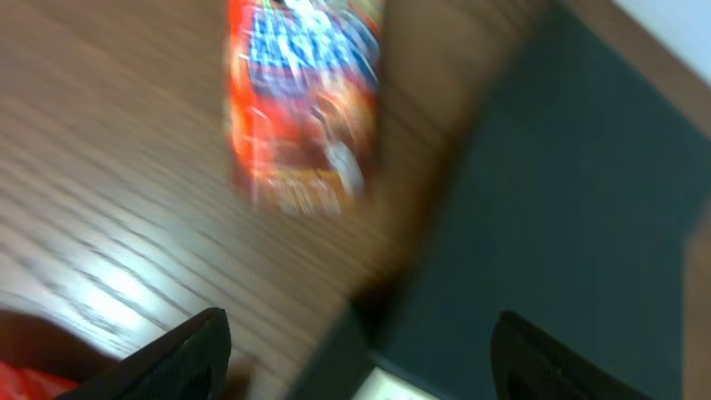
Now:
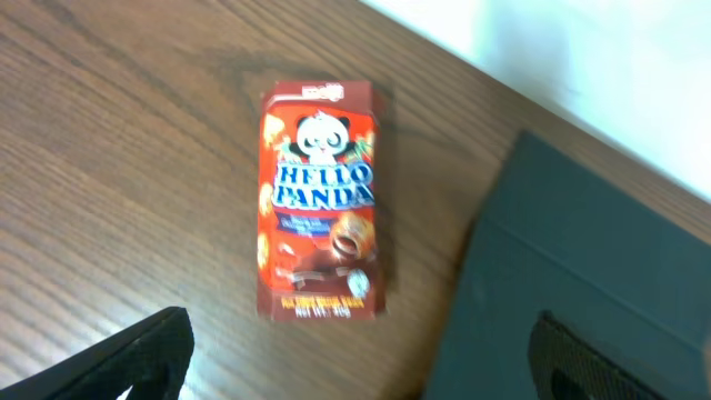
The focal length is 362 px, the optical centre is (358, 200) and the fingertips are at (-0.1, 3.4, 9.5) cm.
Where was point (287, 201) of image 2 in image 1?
[260, 53]
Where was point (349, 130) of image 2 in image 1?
out of view
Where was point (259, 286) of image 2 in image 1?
[229, 153]
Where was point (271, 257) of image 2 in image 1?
[239, 120]
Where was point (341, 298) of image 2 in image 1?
[318, 171]
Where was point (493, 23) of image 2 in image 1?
out of view
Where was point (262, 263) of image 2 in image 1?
[229, 128]
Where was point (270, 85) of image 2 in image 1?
out of view
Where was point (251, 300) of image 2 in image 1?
[228, 168]
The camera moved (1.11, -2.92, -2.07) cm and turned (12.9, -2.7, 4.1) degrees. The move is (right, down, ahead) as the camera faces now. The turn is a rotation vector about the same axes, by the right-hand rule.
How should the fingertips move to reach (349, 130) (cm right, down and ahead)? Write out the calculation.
Match in image 1: out of view, so can't triangulate
Depth by eye ≈ 21.7 cm
Right of the camera = (x - centre x) × depth / focal length = (349 - 358) × 21.7 / 362 = -0.5 cm
Down from the camera = (y - centre y) × depth / focal length = (130 - 200) × 21.7 / 362 = -4.2 cm
Offset = (right, down, depth) - fingertips = (-0.5, -4.2, 21.7) - (-0.1, 3.4, 9.5) = (-0.4, -7.6, 12.2) cm
Between the fingers? no
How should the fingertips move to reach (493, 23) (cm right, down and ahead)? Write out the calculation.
Match in image 1: out of view, so can't triangulate
Depth by eye ≈ 25.9 cm
Right of the camera ≈ 9.8 cm
Down from the camera ≈ -12.8 cm
Offset = (right, down, depth) - fingertips = (9.8, -12.8, 25.9) - (-0.1, 3.4, 9.5) = (9.9, -16.2, 16.4) cm
Between the fingers? no
